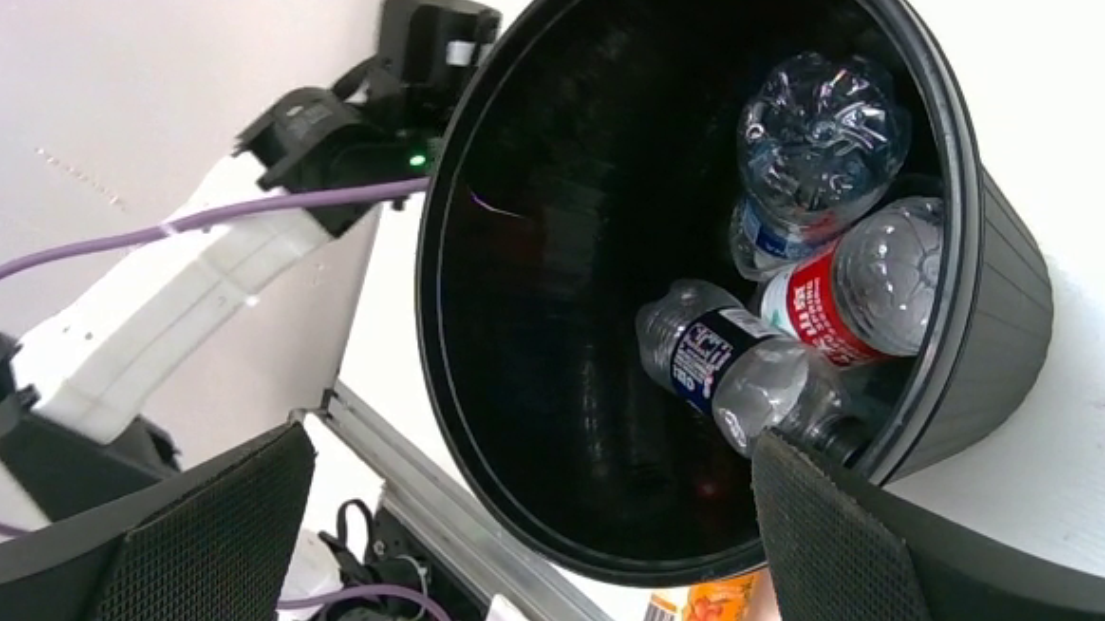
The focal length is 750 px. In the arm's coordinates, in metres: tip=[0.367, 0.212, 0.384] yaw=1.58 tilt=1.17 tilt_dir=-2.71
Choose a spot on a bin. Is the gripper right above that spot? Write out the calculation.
Bin: at (524, 112)
Where the gripper would land: (967, 436)
Error right in the picture ≈ -0.133 m
Error up in the picture ≈ 0.147 m
Picture right, in the arm's axes = (cos(yaw), sin(yaw)) = (cos(1.58), sin(1.58)) = (-0.009, 1.000)
Picture up, in the arm's axes = (-sin(yaw), cos(yaw)) = (-1.000, -0.009)
Move = error right · picture right + error up · picture up = -0.133 · (-0.009, 1.000) + 0.147 · (-1.000, -0.009) = (-0.146, -0.134) m
Target = tip + move = (0.367, 0.212) + (-0.146, -0.134) = (0.221, 0.078) m
Length of the move = √((-0.146)² + (-0.134)²) = 0.198 m
Lined up (within 0.02 m)? 0.198 ≥ 0.02, so no
